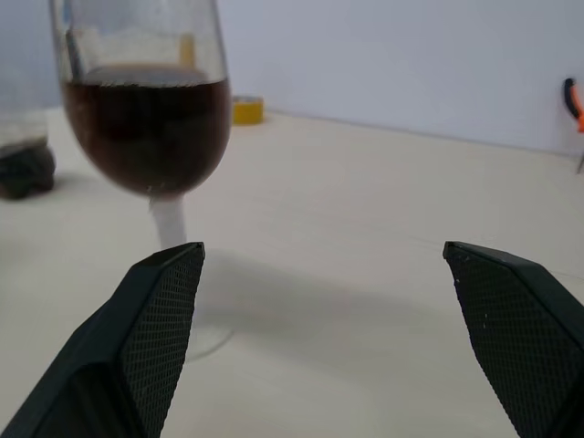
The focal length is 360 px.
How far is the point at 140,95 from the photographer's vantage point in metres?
0.139

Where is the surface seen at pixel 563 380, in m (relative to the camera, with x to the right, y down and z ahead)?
(0.046, 0.027, 0.060)

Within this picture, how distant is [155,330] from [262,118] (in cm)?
64.6

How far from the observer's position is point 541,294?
0.221 ft

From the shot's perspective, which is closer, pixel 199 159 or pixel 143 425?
pixel 143 425

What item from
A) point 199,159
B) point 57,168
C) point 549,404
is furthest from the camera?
point 57,168

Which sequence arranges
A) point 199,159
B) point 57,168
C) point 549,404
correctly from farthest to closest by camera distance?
point 57,168, point 199,159, point 549,404

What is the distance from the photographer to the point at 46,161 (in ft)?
1.219

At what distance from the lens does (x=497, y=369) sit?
78mm

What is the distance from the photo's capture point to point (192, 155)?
159mm

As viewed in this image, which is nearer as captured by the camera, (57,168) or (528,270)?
(528,270)

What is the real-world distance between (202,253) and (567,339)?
82 millimetres

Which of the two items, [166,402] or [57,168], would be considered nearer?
[166,402]

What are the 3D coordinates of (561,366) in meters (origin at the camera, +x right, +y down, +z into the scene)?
(0.046, 0.025, 0.060)

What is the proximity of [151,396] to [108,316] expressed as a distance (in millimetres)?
18

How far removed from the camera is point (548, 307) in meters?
0.064

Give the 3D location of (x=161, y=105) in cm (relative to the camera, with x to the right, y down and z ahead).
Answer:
(-5.0, -4.5, 14.2)

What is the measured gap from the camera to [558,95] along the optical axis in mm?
528

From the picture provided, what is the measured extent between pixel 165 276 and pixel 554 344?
7.3cm

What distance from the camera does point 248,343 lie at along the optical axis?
21.0cm

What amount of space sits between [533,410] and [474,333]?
0.071 ft

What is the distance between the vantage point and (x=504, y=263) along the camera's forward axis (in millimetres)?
77
